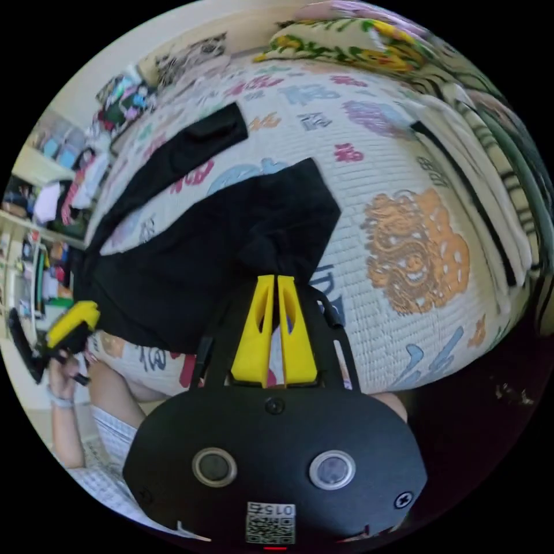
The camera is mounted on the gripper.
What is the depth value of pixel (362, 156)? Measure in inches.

7.2 in

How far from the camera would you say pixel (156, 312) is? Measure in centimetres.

22.3 cm

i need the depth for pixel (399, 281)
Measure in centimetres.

15.8 cm

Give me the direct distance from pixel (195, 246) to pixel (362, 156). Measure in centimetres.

28.9 cm

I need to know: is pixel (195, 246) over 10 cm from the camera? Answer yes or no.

yes

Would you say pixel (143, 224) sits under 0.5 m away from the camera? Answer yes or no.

yes

